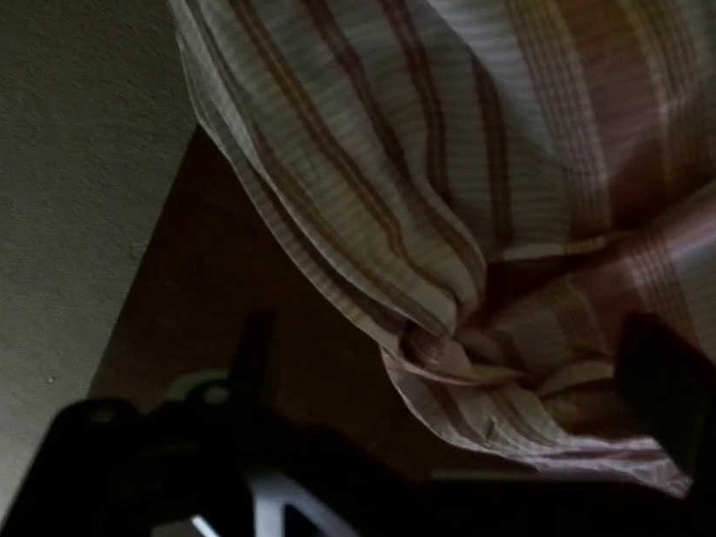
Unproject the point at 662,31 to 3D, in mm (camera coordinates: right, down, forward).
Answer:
(113, -89, 243)

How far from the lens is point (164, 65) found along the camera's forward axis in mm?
1161

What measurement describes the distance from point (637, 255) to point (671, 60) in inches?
3.25

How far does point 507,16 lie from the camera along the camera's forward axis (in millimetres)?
237

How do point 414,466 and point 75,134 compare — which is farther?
point 75,134

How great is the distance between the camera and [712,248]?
0.299 m

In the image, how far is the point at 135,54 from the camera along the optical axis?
1.160 m

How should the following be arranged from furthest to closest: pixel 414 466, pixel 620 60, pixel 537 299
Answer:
1. pixel 414 466
2. pixel 537 299
3. pixel 620 60

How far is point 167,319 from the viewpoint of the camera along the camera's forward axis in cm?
41.5

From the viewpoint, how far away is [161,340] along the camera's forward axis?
0.429 metres

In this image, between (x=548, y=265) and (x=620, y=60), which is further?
(x=548, y=265)

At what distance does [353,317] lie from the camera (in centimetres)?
32.4

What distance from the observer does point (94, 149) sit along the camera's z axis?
1305mm

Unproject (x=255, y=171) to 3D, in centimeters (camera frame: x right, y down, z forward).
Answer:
(-5.3, -5.0, 32.2)

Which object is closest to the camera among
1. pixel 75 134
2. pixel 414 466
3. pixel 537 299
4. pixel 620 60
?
pixel 620 60

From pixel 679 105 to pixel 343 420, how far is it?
286 mm

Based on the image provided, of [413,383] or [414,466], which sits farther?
[414,466]

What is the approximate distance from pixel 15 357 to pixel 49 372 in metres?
0.105

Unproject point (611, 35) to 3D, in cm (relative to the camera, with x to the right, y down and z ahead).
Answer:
(9.4, -8.7, 24.1)

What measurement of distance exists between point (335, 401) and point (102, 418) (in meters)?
0.335

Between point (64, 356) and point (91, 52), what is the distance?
92.1 centimetres

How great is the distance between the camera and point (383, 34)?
0.282 m

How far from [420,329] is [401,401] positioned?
0.333ft
